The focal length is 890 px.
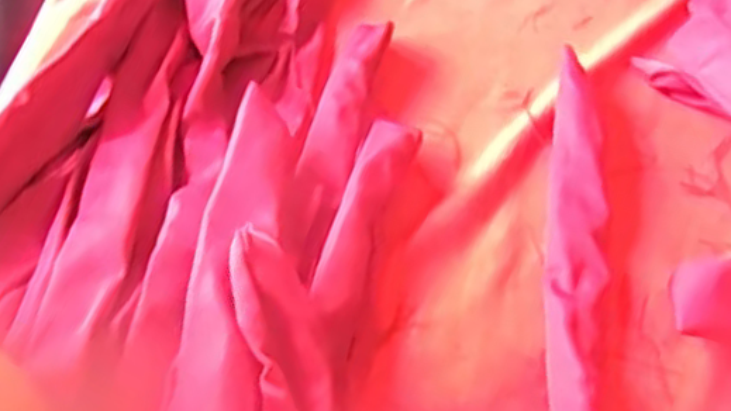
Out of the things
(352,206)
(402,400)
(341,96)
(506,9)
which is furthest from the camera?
(506,9)

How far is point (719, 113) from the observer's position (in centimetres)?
47.4

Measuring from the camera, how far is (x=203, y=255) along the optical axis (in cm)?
38.0

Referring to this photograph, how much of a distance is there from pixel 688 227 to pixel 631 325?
69 millimetres

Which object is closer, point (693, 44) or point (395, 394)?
point (395, 394)

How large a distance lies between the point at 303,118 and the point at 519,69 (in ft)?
0.424

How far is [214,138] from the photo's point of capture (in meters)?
0.444

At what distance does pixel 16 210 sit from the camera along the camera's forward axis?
41.3cm

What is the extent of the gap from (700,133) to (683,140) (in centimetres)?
1.1

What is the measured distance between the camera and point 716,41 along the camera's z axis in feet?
1.565

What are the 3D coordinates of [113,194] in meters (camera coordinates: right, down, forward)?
(-0.114, -0.006, 0.409)

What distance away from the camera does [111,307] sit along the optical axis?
37.3 cm

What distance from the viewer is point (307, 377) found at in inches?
13.28

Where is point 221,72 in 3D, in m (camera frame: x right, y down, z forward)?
(-0.077, -0.072, 0.474)

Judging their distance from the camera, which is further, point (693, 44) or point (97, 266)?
point (693, 44)

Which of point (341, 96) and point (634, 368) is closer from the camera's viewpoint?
point (634, 368)

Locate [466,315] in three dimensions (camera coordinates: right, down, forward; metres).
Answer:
(0.043, 0.046, 0.387)

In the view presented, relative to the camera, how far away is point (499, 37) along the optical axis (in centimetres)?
52.4

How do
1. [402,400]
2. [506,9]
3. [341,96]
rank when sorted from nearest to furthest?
[402,400] → [341,96] → [506,9]

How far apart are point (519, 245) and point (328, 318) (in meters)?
0.100

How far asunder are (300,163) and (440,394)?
136 millimetres

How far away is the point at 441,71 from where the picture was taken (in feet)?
1.653

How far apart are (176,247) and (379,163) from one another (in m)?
0.098
